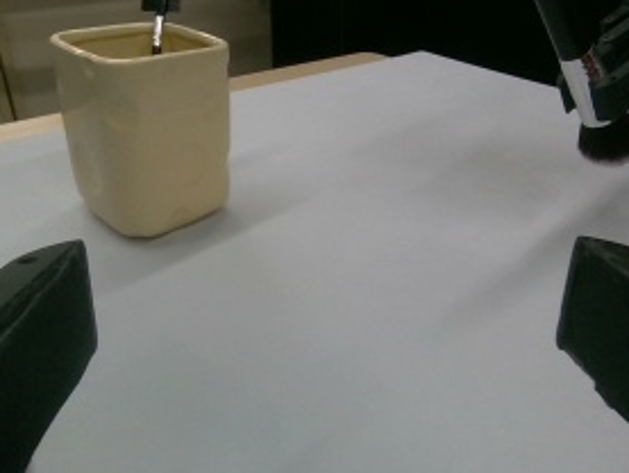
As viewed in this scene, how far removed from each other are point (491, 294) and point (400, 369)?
3.25 inches

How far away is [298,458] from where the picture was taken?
0.189 m

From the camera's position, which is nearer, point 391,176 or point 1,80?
point 391,176

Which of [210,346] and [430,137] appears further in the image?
[430,137]

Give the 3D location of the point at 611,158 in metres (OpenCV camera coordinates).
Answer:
(0.179, -0.048, 0.309)

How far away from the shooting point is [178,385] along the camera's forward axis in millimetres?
210

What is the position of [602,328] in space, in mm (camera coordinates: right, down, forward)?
(48, 15, 85)

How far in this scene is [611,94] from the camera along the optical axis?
27.6cm

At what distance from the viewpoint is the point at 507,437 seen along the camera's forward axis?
206mm

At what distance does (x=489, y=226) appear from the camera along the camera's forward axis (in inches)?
13.46

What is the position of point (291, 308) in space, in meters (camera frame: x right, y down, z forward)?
(-0.012, 0.037, 0.257)

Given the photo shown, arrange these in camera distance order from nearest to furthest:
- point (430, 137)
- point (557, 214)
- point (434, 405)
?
1. point (434, 405)
2. point (557, 214)
3. point (430, 137)

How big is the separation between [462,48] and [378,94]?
32.09 inches

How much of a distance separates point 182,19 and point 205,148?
60.90 inches

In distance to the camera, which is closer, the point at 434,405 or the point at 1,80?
the point at 434,405

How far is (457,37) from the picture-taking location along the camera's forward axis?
4.101ft

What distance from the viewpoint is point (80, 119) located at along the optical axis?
10.23 inches

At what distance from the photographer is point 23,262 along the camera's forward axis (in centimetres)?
7.9

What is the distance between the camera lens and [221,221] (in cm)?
31.9

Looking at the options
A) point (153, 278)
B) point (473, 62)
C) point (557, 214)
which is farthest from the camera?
point (473, 62)

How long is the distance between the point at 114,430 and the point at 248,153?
263mm

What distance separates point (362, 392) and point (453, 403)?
39 mm

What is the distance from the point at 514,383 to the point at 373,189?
0.179 m
